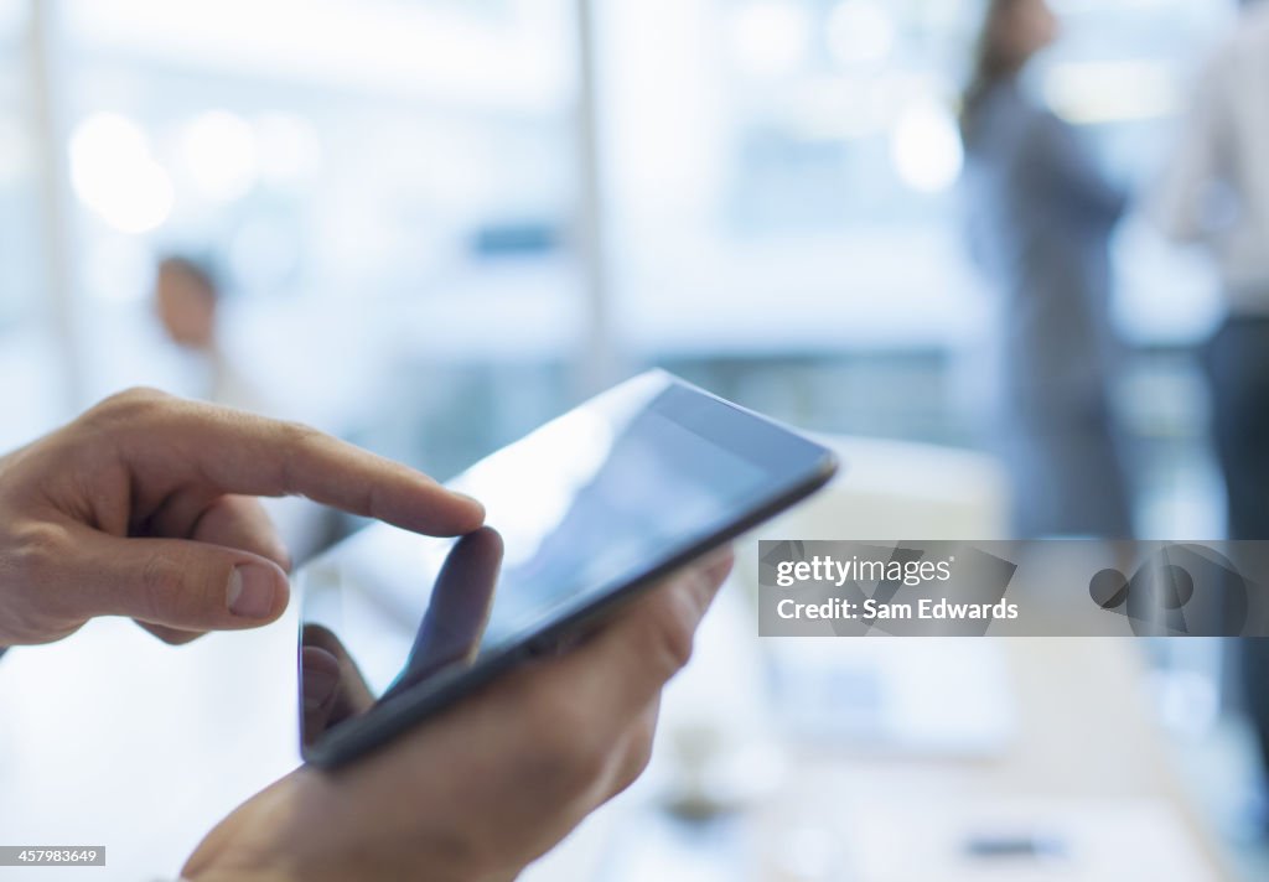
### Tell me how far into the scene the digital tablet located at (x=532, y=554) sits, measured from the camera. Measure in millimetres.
554 millimetres.

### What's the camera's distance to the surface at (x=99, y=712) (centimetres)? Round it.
That's 71 centimetres.

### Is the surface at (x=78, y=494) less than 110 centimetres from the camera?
Yes

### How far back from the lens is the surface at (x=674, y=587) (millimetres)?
Its depth is about 519 millimetres.

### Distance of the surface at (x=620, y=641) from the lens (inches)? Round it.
It's about 20 inches away.

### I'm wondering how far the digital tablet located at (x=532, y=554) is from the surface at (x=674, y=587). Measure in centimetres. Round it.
Estimated: 6 centimetres.

